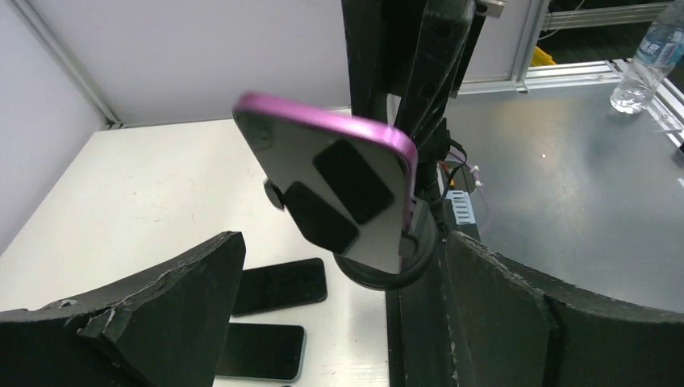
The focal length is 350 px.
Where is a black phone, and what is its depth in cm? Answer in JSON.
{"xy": [285, 285], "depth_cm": 52.4}
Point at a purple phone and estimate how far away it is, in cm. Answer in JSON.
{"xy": [338, 159], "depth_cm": 12.9}
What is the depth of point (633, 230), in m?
0.52
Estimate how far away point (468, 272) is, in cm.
12.1
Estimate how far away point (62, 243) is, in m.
0.63
